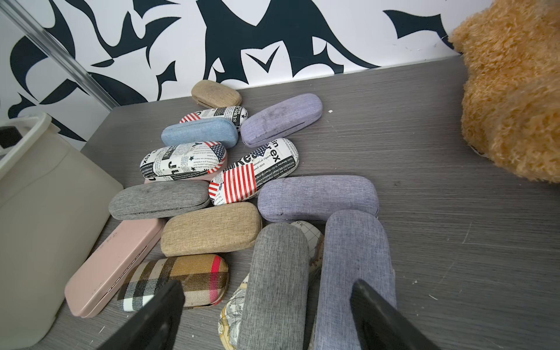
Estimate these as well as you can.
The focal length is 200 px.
How far off is point [100, 33] from whoever took this picture?
Answer: 51.3 centimeters.
What's nearer the camera in this picture, point [117, 203] or point [402, 268]?
Answer: Point [402, 268].
Distance of point [292, 94] from the lens?
Answer: 44.3 centimeters.
Nearer to camera: point [411, 313], or point [59, 327]?
Answer: Point [411, 313].
Estimate how far from the lens point [346, 49] is.
Answer: 41.9 centimeters.
Let me check the distance from point [411, 313] to point [292, 94].
Answer: 40.1 centimeters.
